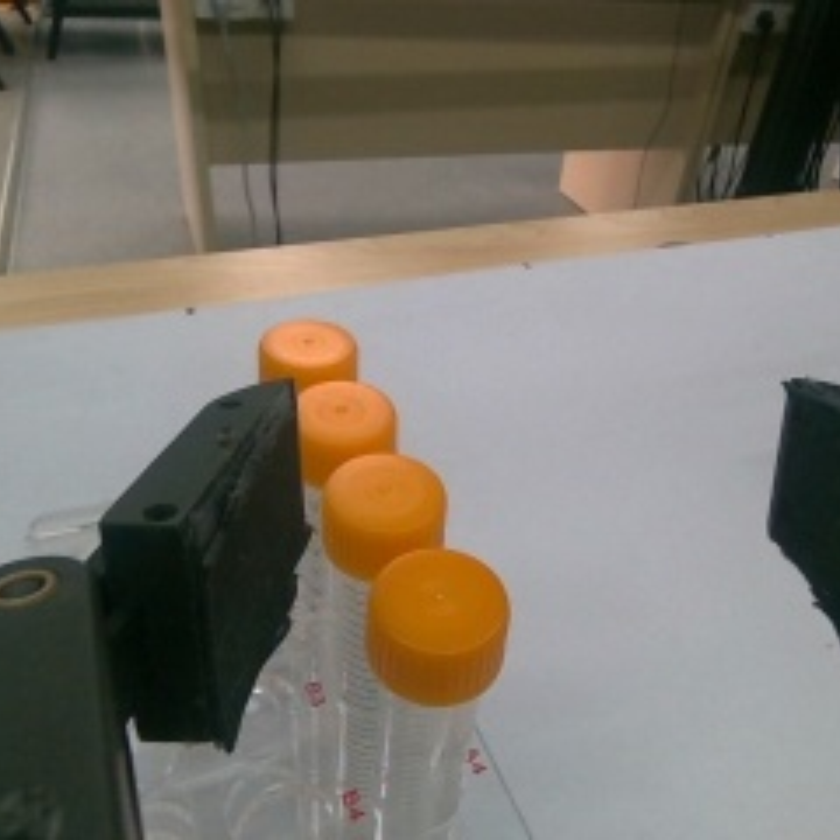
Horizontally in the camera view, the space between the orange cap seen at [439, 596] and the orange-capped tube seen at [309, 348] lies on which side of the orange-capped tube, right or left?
right

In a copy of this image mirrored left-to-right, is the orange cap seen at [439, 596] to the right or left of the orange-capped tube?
left

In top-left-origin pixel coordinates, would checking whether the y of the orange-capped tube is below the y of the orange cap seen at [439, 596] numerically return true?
yes

